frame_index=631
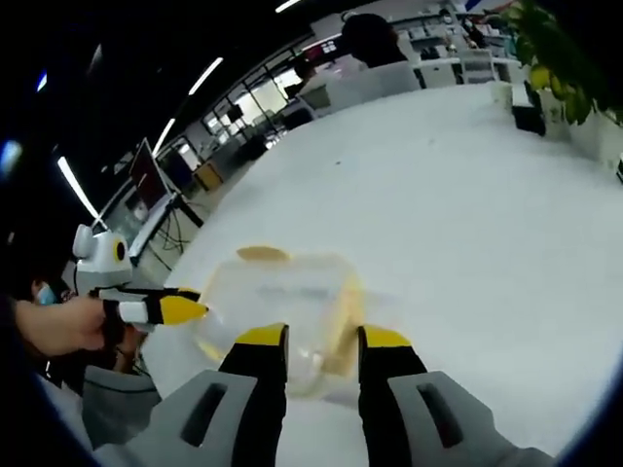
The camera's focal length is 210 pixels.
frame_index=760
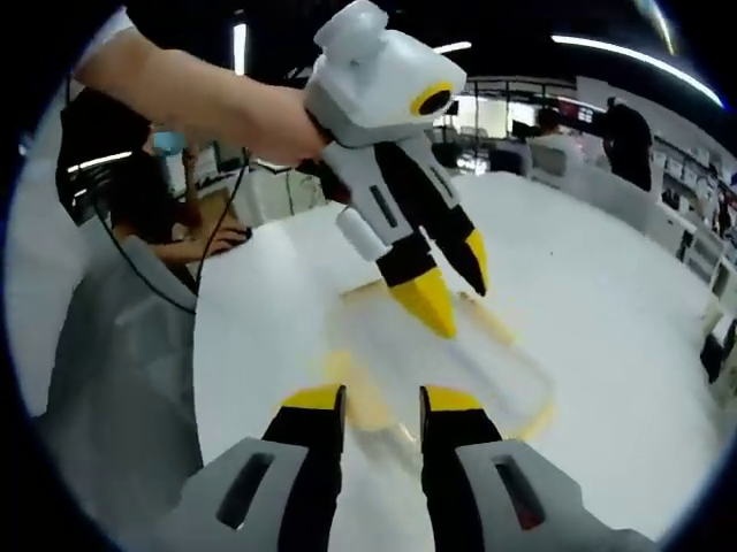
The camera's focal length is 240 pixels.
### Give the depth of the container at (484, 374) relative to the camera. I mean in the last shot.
That's 0.21 metres.

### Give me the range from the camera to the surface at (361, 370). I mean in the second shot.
Its depth is about 0.23 metres.

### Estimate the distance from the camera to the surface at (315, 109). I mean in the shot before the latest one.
Somewhere near 1.88 metres.

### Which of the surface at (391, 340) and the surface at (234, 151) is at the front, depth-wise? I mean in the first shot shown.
The surface at (391, 340) is nearer.

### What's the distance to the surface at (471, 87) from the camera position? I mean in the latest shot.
4.02 metres from the camera.

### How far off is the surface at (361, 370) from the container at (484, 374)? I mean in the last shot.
I get 0.12 metres.

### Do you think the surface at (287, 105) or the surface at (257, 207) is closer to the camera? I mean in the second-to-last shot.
The surface at (257, 207), by the look of it.

